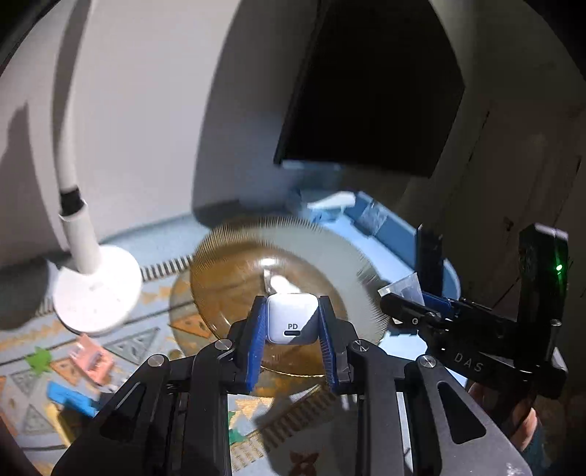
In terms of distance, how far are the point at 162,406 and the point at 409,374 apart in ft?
0.276

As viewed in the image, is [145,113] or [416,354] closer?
[145,113]

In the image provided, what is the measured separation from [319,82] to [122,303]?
0.400 meters

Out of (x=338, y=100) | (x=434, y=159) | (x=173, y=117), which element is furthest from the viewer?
(x=434, y=159)

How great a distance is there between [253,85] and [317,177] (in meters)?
0.311

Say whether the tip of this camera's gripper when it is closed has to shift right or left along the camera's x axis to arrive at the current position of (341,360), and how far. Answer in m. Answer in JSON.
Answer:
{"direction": "right", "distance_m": 0.019}

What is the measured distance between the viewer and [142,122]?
0.230 m

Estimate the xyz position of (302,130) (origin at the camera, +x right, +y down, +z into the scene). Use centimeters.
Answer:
(1.8, -16.9, 30.4)

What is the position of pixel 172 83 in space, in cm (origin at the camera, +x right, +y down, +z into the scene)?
(-16.4, -22.4, 22.1)

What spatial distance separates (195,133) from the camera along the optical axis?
0.988 feet

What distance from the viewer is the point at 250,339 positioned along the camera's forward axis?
0.082 metres

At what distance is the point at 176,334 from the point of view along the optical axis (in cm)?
24.0

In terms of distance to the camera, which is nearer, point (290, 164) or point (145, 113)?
point (145, 113)

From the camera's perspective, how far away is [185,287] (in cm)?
29.6

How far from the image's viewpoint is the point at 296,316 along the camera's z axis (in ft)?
0.371

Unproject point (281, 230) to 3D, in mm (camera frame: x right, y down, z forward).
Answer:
(-15, -25, 386)

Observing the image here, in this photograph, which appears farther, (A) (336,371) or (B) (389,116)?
(B) (389,116)

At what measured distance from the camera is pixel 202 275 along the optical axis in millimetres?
265

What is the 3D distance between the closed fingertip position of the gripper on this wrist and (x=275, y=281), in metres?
0.206

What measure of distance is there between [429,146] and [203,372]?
2.993ft

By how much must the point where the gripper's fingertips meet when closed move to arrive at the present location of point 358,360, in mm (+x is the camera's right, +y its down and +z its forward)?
(25, 7, -60)

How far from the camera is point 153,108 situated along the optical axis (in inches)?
9.01

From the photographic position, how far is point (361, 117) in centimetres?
35.7

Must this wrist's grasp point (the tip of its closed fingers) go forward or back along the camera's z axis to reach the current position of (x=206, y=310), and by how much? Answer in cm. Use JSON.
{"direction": "forward", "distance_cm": 10.5}

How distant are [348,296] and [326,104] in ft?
1.016

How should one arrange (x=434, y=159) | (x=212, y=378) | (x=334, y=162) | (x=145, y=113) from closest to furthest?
(x=212, y=378)
(x=145, y=113)
(x=334, y=162)
(x=434, y=159)

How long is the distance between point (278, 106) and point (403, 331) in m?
0.471
